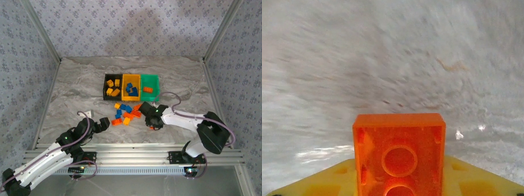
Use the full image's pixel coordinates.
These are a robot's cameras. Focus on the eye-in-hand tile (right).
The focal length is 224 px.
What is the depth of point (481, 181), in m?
0.071
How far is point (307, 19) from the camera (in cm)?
10.4
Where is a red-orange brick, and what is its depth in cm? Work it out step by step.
Position in the image: (399, 168)
Opposite edges: (356, 168), (442, 168)
Size in pixels = 442 - 356 = 86 px
Real size ≈ 3.2 cm
Depth = focal length · real size / size in pixels = 224 · 3.2 / 86 = 8.3 cm
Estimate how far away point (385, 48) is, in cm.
10.5
